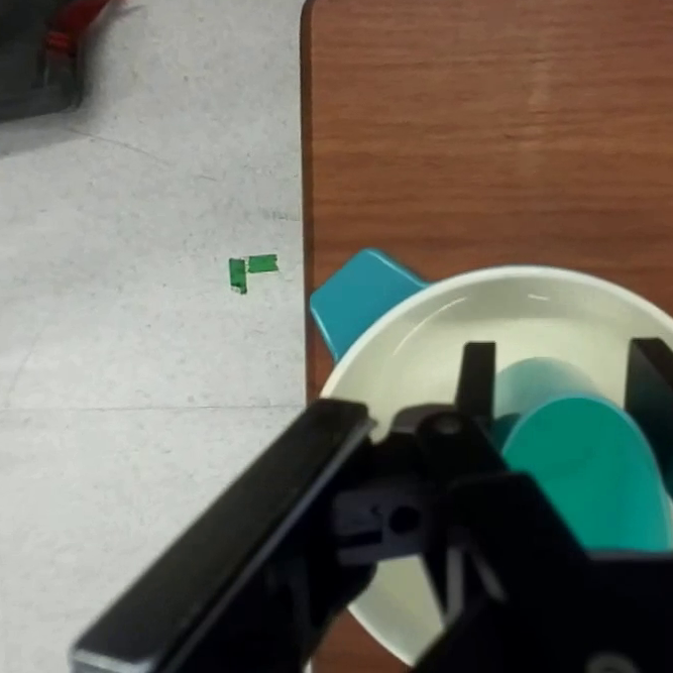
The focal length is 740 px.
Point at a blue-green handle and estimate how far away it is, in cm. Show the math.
Pixel: (373, 283)
Endpoints: (318, 331), (398, 263)
Span in pixels = √((398 − 318)² + (331 − 263)²) = 105 px
True span ≈ 3.1 cm
Distance = focal length × true span / span in pixels = 740 × 3.1 / 105 = 21.8 cm
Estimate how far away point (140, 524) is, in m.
1.12
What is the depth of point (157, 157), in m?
1.06
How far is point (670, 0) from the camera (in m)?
0.25
